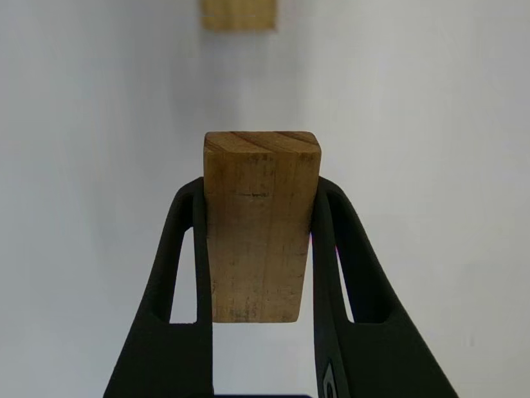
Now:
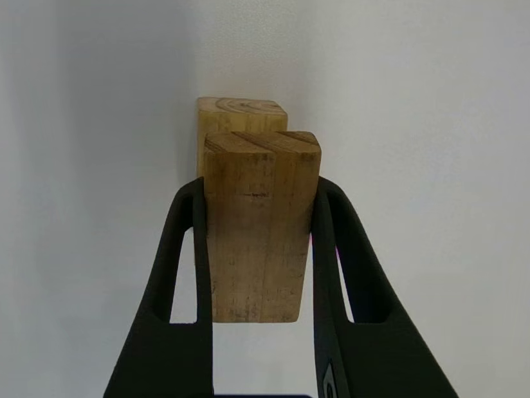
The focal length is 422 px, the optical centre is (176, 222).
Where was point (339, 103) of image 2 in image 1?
out of view
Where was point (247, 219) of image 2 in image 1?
moved
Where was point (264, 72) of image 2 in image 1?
out of view
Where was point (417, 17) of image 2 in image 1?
out of view
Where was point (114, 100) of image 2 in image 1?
out of view
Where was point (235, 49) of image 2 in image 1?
out of view
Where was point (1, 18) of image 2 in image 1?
out of view
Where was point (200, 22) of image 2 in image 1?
out of view
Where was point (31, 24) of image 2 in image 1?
out of view
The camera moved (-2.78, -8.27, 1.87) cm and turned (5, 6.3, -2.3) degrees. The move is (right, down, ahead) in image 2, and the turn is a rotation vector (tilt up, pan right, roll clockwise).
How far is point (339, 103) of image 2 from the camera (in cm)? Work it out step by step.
In image 1: out of view, so can't triangulate
Depth ~ 17.4 cm
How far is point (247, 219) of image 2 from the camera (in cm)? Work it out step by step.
In image 1: it moved, so can't triangulate
Depth ~ 13.9 cm
